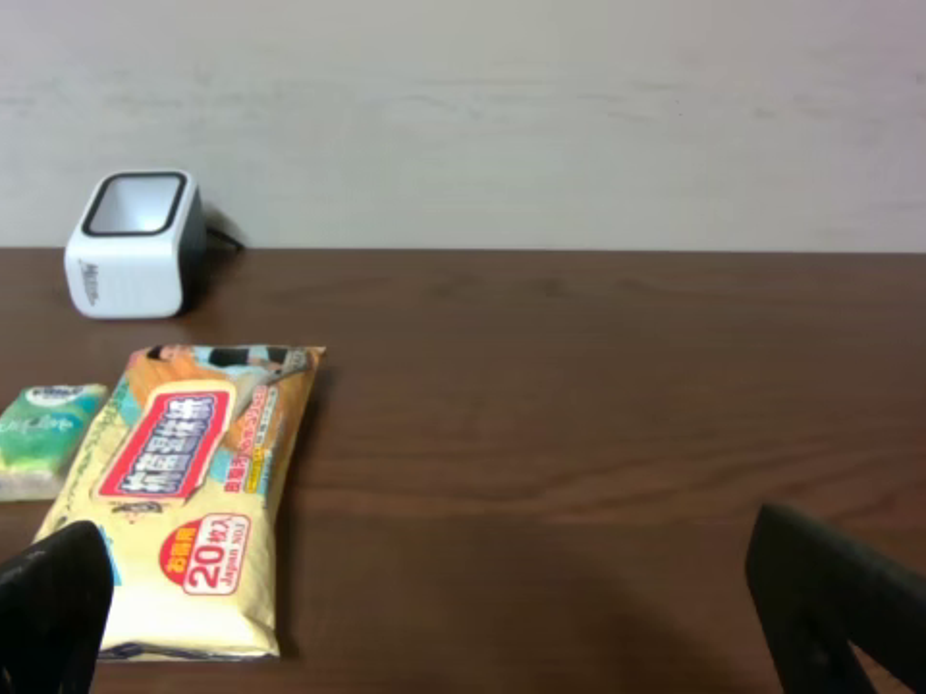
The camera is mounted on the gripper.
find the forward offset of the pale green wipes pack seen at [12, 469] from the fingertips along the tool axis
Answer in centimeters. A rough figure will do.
18 centimeters
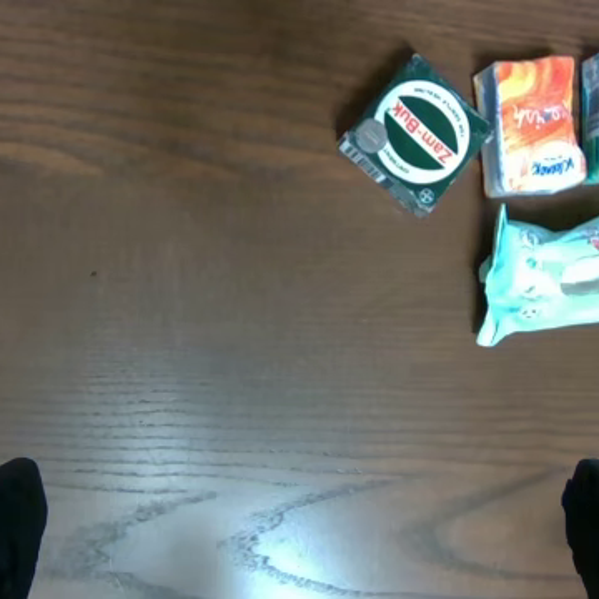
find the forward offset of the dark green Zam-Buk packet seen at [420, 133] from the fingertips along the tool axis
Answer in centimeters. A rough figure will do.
24 centimeters
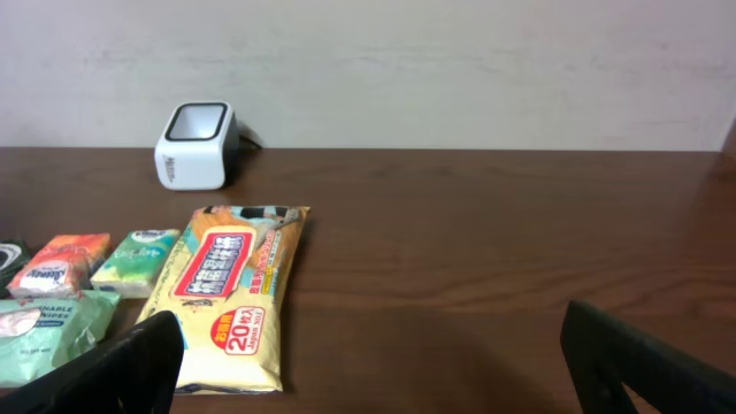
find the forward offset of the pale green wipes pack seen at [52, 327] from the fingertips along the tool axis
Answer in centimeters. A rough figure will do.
13 centimeters
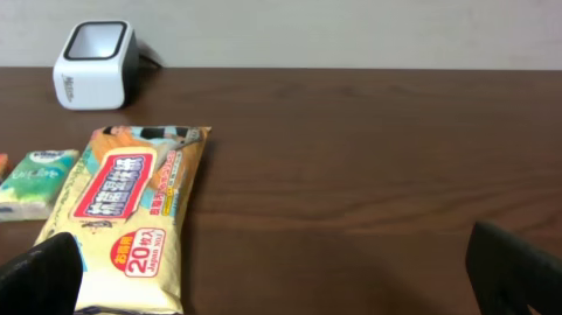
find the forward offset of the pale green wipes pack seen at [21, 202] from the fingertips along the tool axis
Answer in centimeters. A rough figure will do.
18 centimeters
